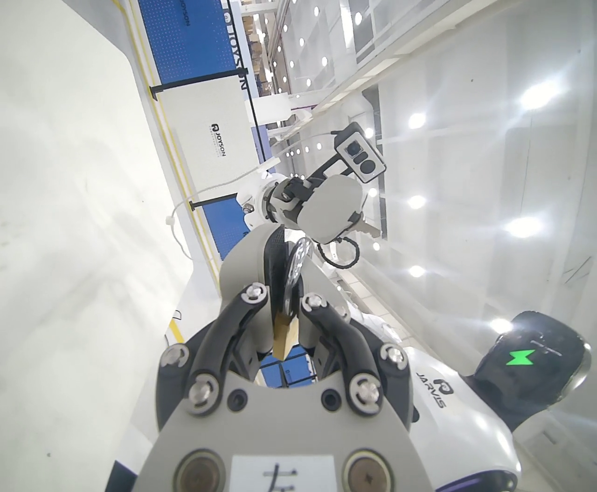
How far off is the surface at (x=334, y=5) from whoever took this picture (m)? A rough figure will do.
About 5.91 m from the camera.
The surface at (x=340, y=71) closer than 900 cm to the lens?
Yes.
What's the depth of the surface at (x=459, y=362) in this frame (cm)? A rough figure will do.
Looks like 678 cm.
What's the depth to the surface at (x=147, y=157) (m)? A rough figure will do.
It's about 0.53 m away.
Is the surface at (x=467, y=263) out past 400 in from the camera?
No.
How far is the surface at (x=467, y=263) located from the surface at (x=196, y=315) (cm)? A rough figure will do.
My estimate is 736 cm.
